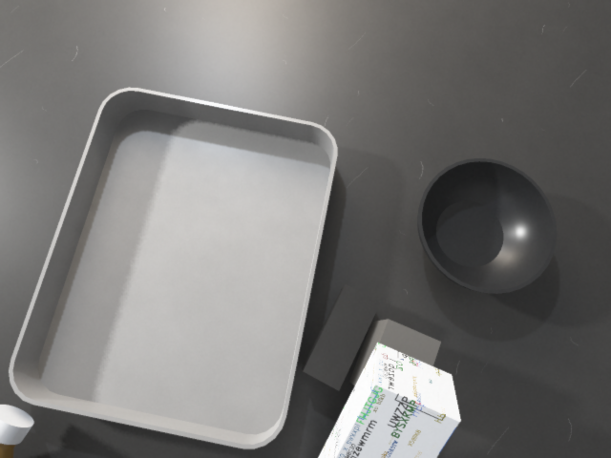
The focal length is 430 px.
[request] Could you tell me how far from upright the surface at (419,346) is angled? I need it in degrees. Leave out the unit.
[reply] 90
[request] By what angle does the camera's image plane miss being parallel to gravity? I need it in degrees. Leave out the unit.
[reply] 76
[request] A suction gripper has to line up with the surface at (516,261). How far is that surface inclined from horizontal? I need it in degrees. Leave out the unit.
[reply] 51
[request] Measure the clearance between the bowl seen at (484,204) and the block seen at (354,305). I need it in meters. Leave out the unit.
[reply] 0.053
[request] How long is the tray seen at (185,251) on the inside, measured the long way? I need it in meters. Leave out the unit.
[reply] 0.259
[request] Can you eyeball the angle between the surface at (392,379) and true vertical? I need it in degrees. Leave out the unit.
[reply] 34
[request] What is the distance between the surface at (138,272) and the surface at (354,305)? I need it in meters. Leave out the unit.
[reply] 0.187
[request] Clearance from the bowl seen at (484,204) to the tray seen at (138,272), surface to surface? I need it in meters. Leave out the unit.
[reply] 0.074
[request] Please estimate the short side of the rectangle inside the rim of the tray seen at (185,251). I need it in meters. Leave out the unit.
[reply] 0.204
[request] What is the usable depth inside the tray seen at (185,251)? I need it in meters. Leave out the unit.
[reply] 0.033
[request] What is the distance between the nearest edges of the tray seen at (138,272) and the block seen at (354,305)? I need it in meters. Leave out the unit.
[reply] 0.006
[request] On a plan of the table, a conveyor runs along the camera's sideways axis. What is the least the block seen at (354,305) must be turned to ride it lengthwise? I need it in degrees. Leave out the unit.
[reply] 62
